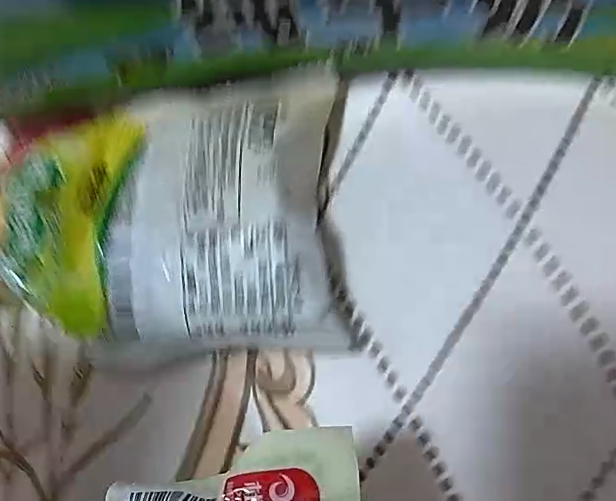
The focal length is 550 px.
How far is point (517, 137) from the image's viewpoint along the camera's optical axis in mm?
188

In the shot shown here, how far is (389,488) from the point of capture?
0.512ft

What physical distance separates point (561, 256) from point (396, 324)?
2.39 inches

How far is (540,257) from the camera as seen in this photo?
0.171 meters

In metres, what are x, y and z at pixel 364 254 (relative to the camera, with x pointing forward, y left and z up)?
(0.184, -0.019, -0.001)

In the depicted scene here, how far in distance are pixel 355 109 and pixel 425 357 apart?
0.095 meters

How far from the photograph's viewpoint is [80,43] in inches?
7.16

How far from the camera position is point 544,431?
6.00 inches

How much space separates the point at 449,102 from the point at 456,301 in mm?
76

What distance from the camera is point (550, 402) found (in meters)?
0.155

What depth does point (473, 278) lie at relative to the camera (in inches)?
6.84

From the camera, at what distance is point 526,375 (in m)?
0.160

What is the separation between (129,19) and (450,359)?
0.153 meters

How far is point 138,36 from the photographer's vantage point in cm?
18.3

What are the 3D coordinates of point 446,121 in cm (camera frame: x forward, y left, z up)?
(19.6, -5.1, 4.9)

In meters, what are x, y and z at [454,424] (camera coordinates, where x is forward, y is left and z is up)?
(0.159, -0.046, -0.050)
